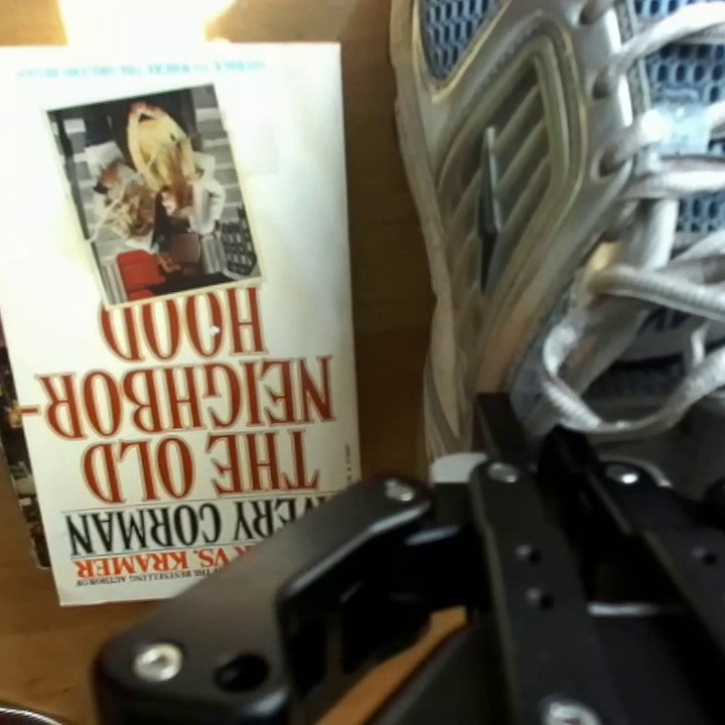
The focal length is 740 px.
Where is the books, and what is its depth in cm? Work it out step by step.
Location: (175, 333)
Edges: (3, 328), (351, 310)
Size in the image = √((351 - 3)² + (328 - 310)²) = 348 px
Physical size ≈ 10.4 cm
Depth = focal length × physical size / size in the image = 740 × 10.4 / 348 = 22.1 cm
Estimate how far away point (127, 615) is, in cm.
31.3
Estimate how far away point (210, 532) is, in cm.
25.2
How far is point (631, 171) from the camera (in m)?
0.14
